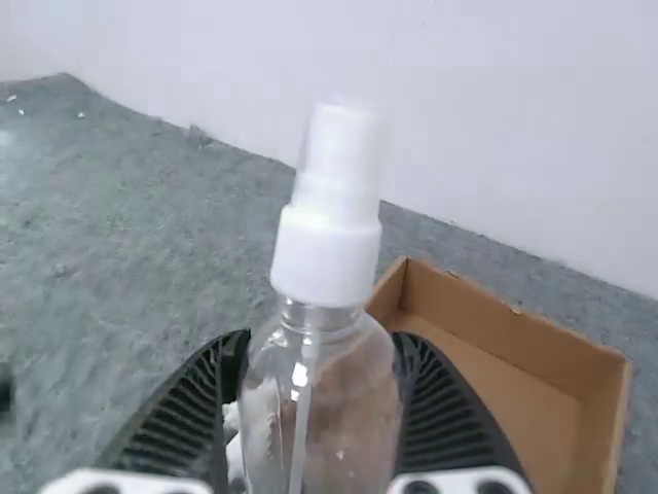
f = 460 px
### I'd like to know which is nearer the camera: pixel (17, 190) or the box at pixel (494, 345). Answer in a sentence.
I'd say the box at pixel (494, 345).

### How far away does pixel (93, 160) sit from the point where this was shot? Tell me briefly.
54.2cm from the camera.

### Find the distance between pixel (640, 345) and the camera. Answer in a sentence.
It's 42.8cm away.

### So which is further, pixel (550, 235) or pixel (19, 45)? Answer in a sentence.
The farther one is pixel (19, 45).

